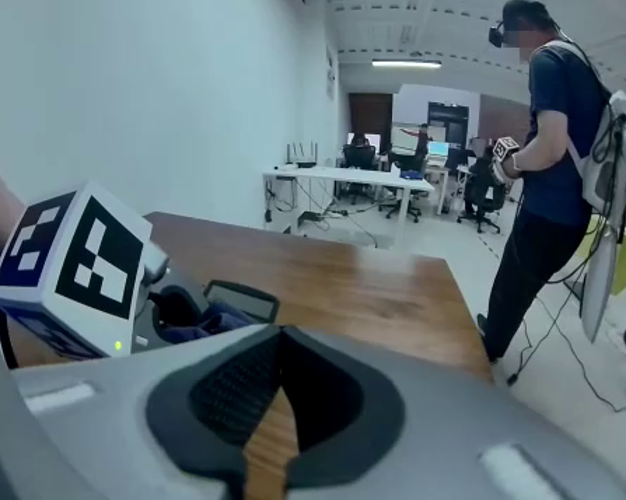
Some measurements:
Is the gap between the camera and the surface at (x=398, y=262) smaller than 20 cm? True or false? False
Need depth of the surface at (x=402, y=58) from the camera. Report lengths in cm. It's about 315.2 cm away.
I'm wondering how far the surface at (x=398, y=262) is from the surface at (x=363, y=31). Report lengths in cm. Estimated: 417.7 cm.
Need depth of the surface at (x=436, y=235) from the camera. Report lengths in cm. 262.8 cm from the camera.
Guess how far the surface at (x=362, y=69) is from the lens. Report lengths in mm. 3657 mm, roughly.
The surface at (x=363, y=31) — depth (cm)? Somewhere near 245.2 cm.
